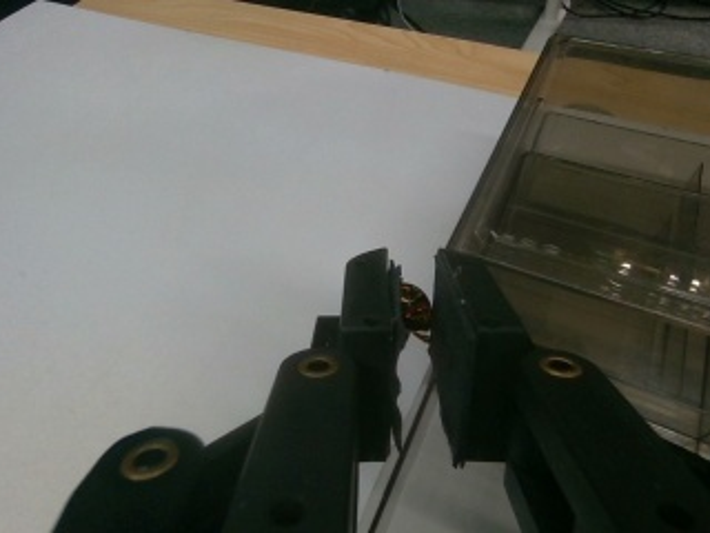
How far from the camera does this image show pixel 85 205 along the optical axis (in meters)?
0.318

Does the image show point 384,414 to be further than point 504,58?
No

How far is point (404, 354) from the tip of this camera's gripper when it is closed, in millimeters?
130

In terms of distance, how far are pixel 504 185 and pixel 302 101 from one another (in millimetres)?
248

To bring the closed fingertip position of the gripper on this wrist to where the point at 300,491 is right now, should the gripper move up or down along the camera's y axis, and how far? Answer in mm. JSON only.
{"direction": "down", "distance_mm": 17}

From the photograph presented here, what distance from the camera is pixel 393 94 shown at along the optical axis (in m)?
0.362

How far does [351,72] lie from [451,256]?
1.057ft

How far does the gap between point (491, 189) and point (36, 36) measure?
505mm

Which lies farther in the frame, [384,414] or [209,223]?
[209,223]

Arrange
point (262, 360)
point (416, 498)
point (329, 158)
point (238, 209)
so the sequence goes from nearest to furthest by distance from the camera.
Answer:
1. point (416, 498)
2. point (262, 360)
3. point (238, 209)
4. point (329, 158)

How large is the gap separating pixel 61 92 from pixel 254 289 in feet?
0.922

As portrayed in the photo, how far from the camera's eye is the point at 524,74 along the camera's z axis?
394 mm

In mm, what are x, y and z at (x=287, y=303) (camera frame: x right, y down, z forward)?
(-36, 20, 260)

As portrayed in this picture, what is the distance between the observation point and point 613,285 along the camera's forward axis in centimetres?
13.2

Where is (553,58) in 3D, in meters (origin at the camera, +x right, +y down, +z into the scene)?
(0.083, -0.087, 0.200)

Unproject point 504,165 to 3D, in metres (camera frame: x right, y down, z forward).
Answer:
(0.050, -0.034, 0.161)

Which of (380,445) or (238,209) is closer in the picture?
(380,445)

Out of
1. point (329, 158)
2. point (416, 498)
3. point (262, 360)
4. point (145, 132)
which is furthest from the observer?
point (145, 132)

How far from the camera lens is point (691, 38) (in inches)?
59.81

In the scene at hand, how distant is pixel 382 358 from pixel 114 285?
244 mm

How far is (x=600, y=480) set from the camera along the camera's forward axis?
50mm

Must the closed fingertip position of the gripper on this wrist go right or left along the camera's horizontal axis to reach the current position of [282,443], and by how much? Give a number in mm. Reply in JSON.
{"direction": "left", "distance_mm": 19}

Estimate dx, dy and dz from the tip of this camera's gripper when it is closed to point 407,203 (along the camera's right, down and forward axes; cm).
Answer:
(2.1, -4.5, 18.4)

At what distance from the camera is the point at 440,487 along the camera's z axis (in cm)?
20.0

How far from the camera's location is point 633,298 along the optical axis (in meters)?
0.130

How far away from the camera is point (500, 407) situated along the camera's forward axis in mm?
77

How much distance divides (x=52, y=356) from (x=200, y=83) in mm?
243
